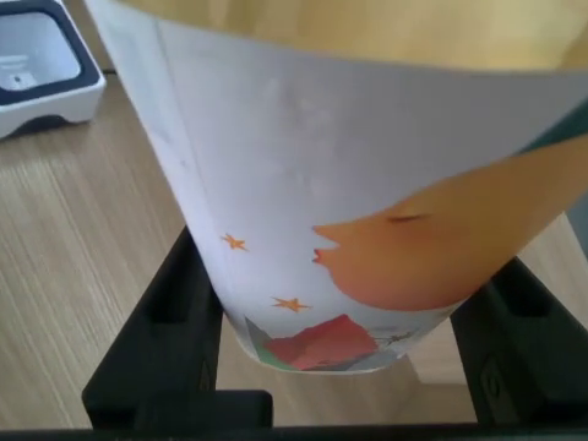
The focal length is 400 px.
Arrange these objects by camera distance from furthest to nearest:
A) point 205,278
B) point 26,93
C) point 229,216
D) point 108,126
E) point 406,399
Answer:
point 406,399 → point 108,126 → point 26,93 → point 205,278 → point 229,216

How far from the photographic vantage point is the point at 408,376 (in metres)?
0.57

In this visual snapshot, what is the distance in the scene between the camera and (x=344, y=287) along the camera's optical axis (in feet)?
0.22

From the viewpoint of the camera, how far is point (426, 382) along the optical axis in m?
0.55

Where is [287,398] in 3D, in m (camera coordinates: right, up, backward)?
(-0.008, -0.202, -0.451)

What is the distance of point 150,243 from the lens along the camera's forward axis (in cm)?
40.7

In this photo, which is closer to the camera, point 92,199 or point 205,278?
point 205,278

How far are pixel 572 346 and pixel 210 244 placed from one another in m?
0.07

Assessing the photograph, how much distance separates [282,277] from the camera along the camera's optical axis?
2.70 inches

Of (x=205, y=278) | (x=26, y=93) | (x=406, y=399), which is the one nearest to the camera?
(x=205, y=278)

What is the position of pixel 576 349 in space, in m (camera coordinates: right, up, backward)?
(0.052, -0.024, -0.074)

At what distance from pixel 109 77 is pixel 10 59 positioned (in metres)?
0.12

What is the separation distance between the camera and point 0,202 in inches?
13.18

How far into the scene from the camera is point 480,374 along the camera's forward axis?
0.291 ft

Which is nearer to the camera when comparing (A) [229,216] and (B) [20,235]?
(A) [229,216]

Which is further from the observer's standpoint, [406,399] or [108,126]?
[406,399]

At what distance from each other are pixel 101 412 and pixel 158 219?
371mm

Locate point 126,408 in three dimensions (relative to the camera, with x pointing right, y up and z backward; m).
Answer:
(-0.028, -0.032, -0.067)

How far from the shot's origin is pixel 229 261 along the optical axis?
0.07 metres

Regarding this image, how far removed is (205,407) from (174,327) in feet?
0.07

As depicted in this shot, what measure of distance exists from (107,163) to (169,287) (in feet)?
1.18

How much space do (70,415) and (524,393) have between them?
14.15 inches

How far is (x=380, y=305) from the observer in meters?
0.07
